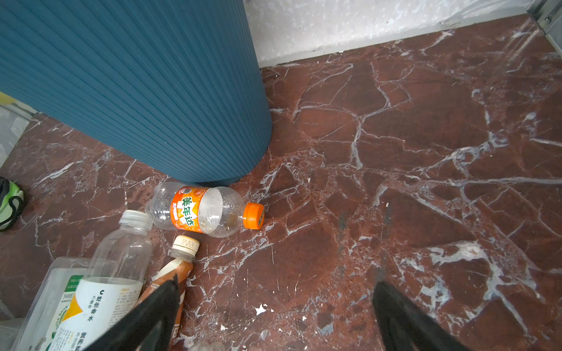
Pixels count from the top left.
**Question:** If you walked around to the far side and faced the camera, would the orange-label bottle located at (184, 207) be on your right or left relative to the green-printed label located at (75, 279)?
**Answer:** left

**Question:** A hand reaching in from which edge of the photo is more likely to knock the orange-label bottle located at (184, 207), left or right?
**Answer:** left

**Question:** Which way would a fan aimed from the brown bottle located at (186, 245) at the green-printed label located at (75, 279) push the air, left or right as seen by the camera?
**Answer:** left

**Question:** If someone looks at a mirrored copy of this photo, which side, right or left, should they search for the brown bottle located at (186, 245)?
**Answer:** right

